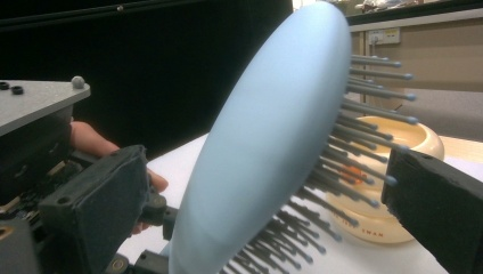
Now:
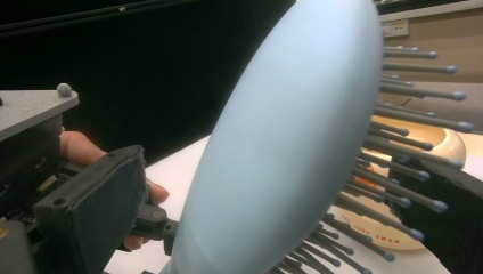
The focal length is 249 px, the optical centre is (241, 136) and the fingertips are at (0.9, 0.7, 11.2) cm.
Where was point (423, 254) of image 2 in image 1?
[404, 247]
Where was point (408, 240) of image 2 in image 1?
[392, 233]
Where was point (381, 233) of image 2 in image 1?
[366, 227]
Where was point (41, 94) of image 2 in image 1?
[57, 85]
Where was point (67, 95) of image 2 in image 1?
[80, 87]
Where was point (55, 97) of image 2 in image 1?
[69, 88]
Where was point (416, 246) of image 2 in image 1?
[399, 239]
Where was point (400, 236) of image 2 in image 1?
[384, 230]
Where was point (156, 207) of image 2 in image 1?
[157, 194]
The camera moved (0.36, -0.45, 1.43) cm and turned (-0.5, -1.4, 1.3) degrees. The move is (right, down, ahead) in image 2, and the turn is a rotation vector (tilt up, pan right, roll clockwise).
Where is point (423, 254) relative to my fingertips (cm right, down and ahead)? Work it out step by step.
Match in image 1: (404, 247)
Lens distortion: small, but there's too little parallax to triangulate reliably
Depth ≈ 22.0 cm
Right of the camera ≈ 16.3 cm
Down from the camera ≈ 10.5 cm
Offset = (right, down, depth) − fingertips = (16.3, 10.5, 22.0) − (0.9, 0.7, 11.2) = (15.4, 9.8, 10.8) cm
Would the fingertips close on that exact spot? no
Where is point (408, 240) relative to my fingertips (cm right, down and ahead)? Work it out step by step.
Match in image 1: (392, 233)
Lens distortion: small
Without the rotation = (392, 233) rotated by (0.5, 1.4, -1.3) degrees = (402, 228)
Shift in y = 228 − 240 = -12 px
Pixels from centre = 228 − 136 = 92 px
Depth = (focal length × move down − pixels from centre × move ahead) ÷ shift = (249 × (-0.45) − 92 × 1.43) ÷ (-12) = (-112.05 − 131.56) ÷ (-12) = -243.61 ÷ (-12) = 20.3 cm
Right of the camera ≈ 13.8 cm
Down from the camera ≈ 8.5 cm
Offset = (right, down, depth) − fingertips = (13.8, 8.5, 20.3) − (0.9, 0.7, 11.2) = (12.9, 7.8, 9.1) cm
Would the fingertips close on that exact spot? no
